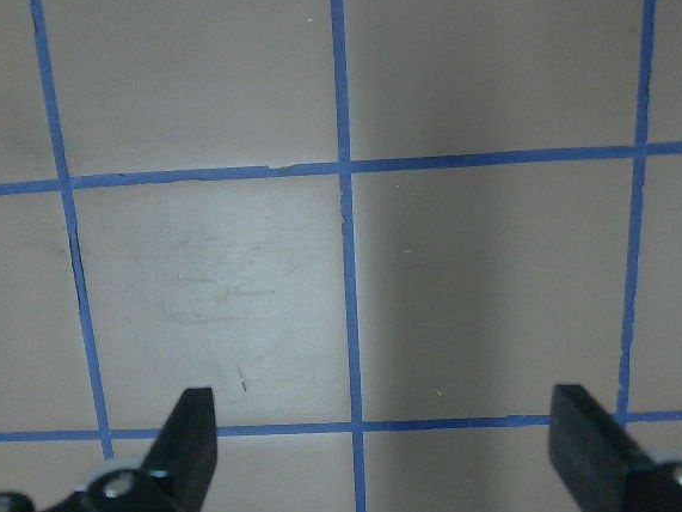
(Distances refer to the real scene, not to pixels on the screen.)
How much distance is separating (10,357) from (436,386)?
394 mm

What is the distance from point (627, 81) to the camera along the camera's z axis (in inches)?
17.44

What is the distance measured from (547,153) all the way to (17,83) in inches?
17.35

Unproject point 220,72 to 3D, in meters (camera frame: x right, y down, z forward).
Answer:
(-0.098, -0.149, 0.454)

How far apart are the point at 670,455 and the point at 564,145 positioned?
304 millimetres

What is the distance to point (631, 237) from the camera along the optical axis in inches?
18.49

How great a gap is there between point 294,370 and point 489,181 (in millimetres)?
238

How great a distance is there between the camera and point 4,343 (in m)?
0.513

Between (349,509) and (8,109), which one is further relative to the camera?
(349,509)

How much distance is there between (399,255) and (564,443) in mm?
349

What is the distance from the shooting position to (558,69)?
0.443m

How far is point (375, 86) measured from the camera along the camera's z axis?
0.452m

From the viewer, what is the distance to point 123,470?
0.104m

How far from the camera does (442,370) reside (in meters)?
0.502

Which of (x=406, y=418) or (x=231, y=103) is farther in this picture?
(x=406, y=418)

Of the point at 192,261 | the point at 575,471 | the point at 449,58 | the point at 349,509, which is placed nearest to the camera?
the point at 575,471

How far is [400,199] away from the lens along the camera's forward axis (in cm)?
47.0

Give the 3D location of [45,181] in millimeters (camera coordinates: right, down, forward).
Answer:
(-253, -64, 478)

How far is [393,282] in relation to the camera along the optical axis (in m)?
0.486

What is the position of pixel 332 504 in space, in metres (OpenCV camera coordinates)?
(-0.008, 0.239, 0.537)

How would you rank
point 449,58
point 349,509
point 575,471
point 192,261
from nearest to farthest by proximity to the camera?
point 575,471 → point 449,58 → point 192,261 → point 349,509

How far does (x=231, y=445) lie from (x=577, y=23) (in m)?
0.471

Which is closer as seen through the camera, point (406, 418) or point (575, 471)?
point (575, 471)
